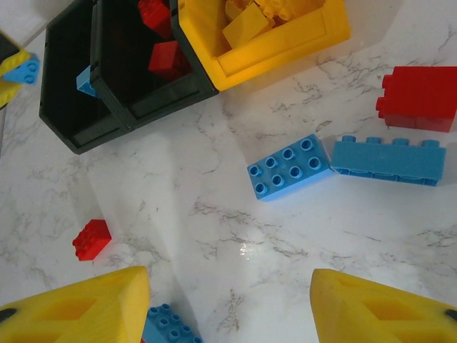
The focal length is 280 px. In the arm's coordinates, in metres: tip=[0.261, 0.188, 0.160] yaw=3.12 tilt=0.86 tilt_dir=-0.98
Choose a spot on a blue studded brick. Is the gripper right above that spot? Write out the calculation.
Blue studded brick: pixel (289, 167)
Spot straight below the gripper: (338, 260)
Offset right in the image ~ -0.027 m
Offset up in the image ~ 0.072 m
Image right, in the arm's axes = (cos(yaw), sin(yaw)) = (cos(3.12), sin(3.12)) = (-1.000, 0.022)
Image up, in the arm's axes = (-sin(yaw), cos(yaw)) = (-0.022, -1.000)
Move = offset right * image right + offset up * image up = -0.027 * (-1.000, 0.022) + 0.072 * (-0.022, -1.000) = (0.025, -0.073) m
Target = tip + move = (0.261, 0.188) + (0.025, -0.073) = (0.286, 0.115) m
Length of the move = sqrt(0.025**2 + (-0.073)**2) = 0.077 m
Lined up (within 0.02 m)? 0.077 >= 0.02, so no
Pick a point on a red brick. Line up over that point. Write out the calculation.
Red brick: pixel (417, 96)
Spot straight below the gripper: (338, 260)
Offset right in the image ~ 0.065 m
Offset up in the image ~ 0.101 m
Image right, in the arm's axes = (cos(yaw), sin(yaw)) = (cos(3.12), sin(3.12)) = (-1.000, 0.022)
Image up, in the arm's axes = (-sin(yaw), cos(yaw)) = (-0.022, -1.000)
Move = offset right * image right + offset up * image up = 0.065 * (-1.000, 0.022) + 0.101 * (-0.022, -1.000) = (-0.067, -0.100) m
Target = tip + move = (0.261, 0.188) + (-0.067, -0.100) = (0.194, 0.088) m
Length of the move = sqrt((-0.067)**2 + (-0.100)**2) = 0.120 m
Lined up before moving (within 0.02 m)? 0.120 >= 0.02, so no
